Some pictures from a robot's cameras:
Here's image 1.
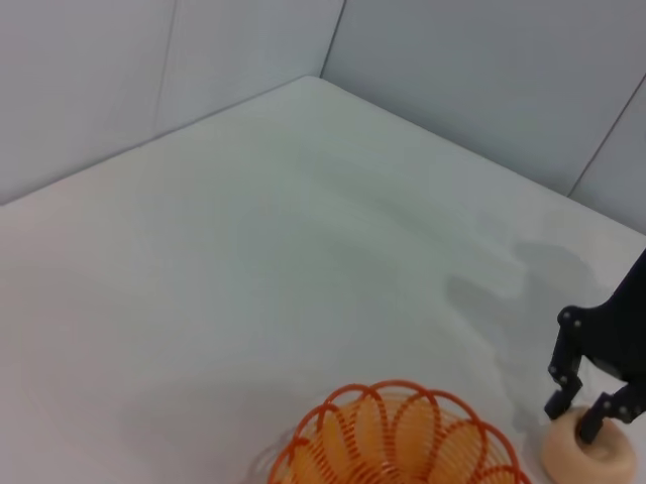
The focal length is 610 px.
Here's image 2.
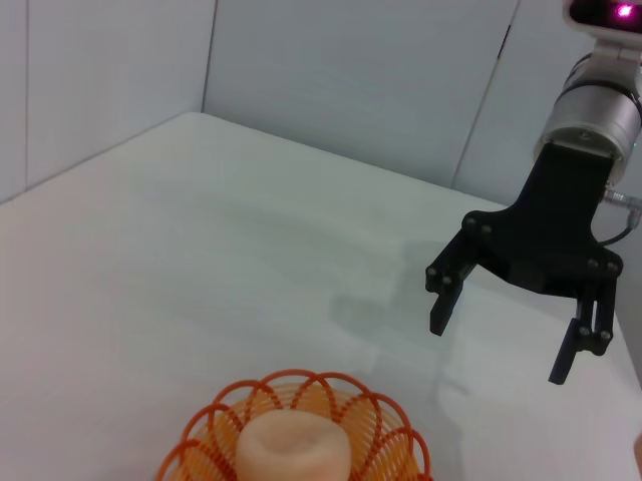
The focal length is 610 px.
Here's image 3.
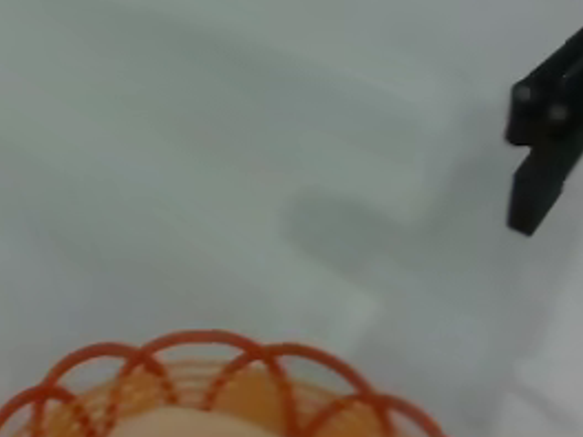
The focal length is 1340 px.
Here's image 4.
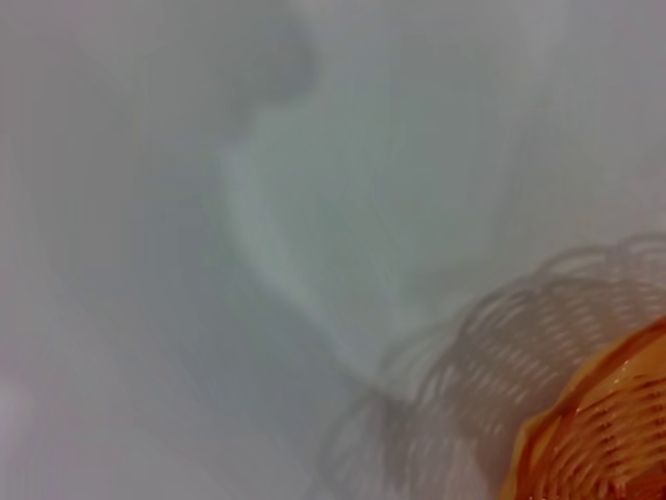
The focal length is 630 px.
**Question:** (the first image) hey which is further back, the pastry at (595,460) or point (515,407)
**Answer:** point (515,407)

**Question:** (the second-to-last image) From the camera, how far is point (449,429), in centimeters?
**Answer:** 47

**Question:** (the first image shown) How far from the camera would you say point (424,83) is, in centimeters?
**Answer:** 84

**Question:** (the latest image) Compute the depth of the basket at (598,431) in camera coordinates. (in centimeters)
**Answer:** 20

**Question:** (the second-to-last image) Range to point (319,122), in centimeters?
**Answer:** 62

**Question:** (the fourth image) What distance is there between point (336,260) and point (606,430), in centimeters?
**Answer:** 10

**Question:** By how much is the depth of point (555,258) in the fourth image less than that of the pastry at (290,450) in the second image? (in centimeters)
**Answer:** 10

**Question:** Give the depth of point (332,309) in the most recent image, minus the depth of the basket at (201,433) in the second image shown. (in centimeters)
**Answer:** -13

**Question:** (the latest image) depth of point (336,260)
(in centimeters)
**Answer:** 20

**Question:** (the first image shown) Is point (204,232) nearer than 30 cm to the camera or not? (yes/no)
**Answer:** No.

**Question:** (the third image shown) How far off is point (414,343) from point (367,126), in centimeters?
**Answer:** 16

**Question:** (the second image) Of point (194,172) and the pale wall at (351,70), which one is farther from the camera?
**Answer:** pale wall at (351,70)

